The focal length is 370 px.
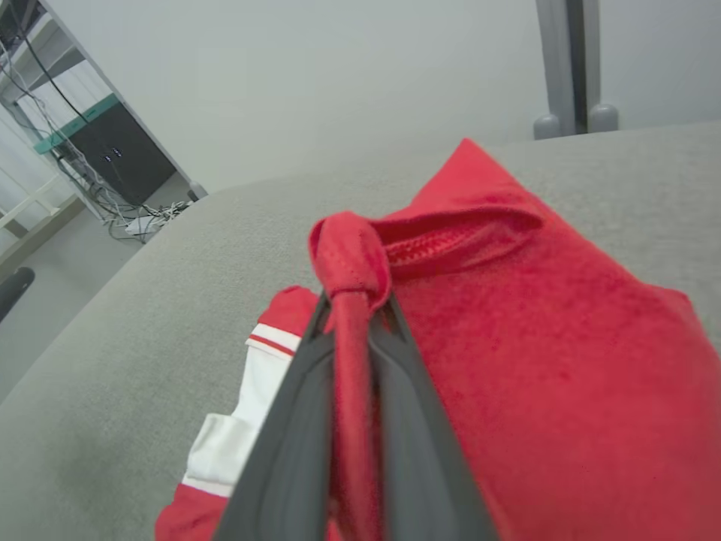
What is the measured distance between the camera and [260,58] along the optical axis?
699mm

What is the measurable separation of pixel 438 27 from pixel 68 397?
651 mm

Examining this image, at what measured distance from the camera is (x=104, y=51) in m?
0.840

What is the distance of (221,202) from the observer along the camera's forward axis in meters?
0.556

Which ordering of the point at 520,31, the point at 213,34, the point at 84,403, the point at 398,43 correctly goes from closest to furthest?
the point at 84,403
the point at 520,31
the point at 398,43
the point at 213,34

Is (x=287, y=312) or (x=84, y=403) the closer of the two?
(x=287, y=312)

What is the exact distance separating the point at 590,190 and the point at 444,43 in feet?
1.370

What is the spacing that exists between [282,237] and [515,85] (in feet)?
1.446

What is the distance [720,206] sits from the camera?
0.205 meters

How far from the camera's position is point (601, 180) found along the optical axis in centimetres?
25.9

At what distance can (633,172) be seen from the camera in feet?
0.835

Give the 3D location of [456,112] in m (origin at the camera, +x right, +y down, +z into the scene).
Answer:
(0.163, -0.271, 0.622)

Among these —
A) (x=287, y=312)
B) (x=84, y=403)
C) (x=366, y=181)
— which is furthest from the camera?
(x=366, y=181)

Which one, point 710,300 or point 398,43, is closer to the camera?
point 710,300

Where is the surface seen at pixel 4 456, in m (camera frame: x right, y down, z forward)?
(-0.313, 0.164, 0.312)

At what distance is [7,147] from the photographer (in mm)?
2382

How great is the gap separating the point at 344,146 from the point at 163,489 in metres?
0.685

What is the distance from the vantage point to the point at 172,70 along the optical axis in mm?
810

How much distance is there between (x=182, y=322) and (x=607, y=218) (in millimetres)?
348

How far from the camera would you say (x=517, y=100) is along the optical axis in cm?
56.9

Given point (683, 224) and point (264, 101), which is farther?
point (264, 101)

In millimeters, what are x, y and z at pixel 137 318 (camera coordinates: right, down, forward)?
(-232, 50, 382)

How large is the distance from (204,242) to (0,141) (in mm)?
3018
